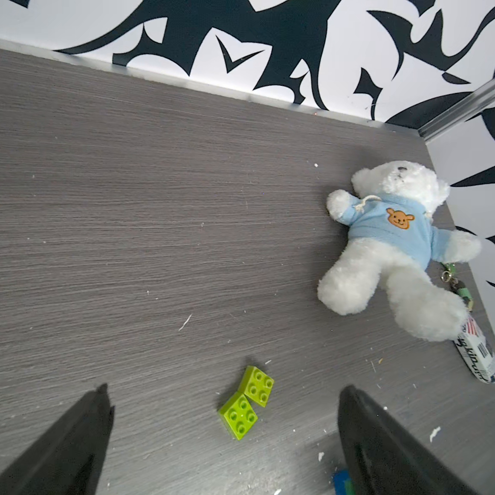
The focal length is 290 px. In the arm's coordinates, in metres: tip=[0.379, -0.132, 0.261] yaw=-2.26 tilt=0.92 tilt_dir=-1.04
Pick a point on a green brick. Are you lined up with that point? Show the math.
Green brick: pixel (235, 412)
Spot straight below the gripper: (126, 379)
Gap right in the image: about 0.118 m
Gap up in the image: about -0.033 m
Image right, in the arm's axes = (cos(yaw), sin(yaw)) = (cos(-2.26), sin(-2.26)) = (-0.636, -0.772)
Image up, in the arm's axes = (-sin(yaw), cos(yaw)) = (0.772, -0.636)
Move = gap right * image right + gap up * image up = 0.118 * (-0.636, -0.772) + (-0.033) * (0.772, -0.636) = (-0.101, -0.070) m
Goal = tip + move = (0.379, -0.132) + (-0.101, -0.070) = (0.278, -0.202) m
Distance to move = sqrt((-0.101)^2 + (-0.070)^2) = 0.123 m
Lined up (within 0.02 m)? 0.123 >= 0.02, so no
